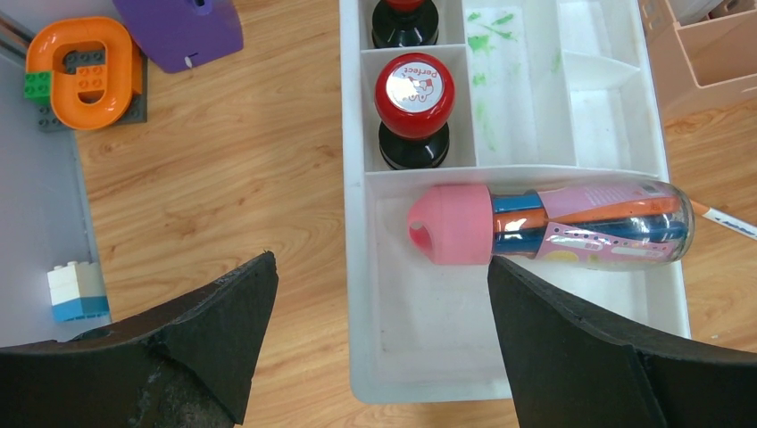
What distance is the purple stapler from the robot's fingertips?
417mm
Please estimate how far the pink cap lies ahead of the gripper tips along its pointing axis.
37mm
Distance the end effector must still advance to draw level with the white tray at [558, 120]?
93mm
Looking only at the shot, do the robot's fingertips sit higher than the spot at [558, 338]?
yes
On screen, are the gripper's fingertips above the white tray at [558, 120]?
no
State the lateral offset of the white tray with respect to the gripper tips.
96mm right
